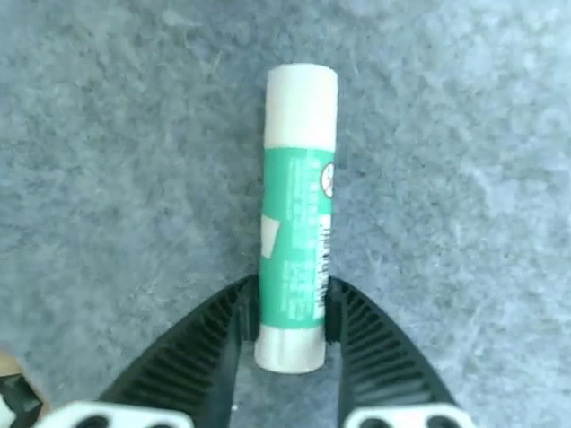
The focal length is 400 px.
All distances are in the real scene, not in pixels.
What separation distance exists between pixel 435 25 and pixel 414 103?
0.077 feet

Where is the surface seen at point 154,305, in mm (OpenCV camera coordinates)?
(-42, 29, 131)

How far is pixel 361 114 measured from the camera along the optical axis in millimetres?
122

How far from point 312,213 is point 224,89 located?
53mm

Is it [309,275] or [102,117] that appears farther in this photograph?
[102,117]

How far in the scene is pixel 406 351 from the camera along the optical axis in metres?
0.09

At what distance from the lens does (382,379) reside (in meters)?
0.09

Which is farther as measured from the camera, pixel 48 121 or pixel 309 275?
pixel 48 121

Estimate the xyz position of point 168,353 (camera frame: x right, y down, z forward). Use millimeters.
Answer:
(-26, 31, 92)

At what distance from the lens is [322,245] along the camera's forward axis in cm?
10.7

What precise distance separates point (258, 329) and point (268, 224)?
0.098 feet

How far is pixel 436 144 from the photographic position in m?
0.12

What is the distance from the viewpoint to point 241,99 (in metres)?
0.13

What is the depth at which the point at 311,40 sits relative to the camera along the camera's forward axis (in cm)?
12.4

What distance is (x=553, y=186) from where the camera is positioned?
0.374 ft

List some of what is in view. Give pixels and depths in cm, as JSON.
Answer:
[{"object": "glue stick", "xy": [299, 258], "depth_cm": 10.5}]

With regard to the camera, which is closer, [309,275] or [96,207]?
[309,275]

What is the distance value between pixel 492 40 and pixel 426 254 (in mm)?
65
